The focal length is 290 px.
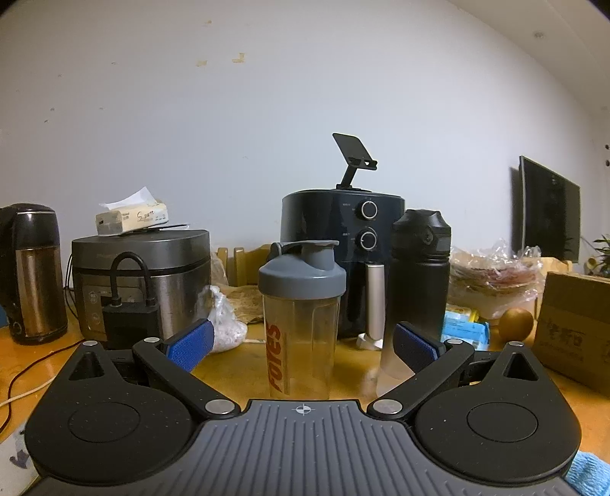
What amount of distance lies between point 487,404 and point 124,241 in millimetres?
432

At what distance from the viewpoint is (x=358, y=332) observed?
0.542 meters

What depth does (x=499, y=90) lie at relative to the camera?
3.597 ft

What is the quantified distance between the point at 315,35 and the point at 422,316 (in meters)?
1.103

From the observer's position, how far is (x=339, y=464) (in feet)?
0.144

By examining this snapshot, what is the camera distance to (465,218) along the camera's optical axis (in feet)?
3.629

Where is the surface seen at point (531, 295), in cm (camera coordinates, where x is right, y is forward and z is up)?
(49.7, 46.5, -8.1)

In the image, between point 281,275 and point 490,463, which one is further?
point 281,275

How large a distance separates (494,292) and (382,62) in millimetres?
987

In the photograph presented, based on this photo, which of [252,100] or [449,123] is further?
[449,123]

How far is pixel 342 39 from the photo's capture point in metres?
0.891

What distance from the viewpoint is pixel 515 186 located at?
1.175 metres

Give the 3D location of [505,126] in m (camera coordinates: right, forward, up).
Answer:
(1.097, 1.124, 0.707)

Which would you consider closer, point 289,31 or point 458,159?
point 289,31

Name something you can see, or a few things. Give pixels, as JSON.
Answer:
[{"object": "clear shaker bottle", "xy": [301, 320]}, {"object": "kettle", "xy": [32, 274]}, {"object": "black water bottle", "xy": [418, 290]}, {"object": "air fryer", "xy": [343, 259]}, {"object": "rice cooker", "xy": [141, 278]}]

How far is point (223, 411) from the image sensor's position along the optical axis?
60 mm

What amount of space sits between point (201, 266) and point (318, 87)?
2.601ft

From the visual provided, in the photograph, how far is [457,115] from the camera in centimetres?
104.3
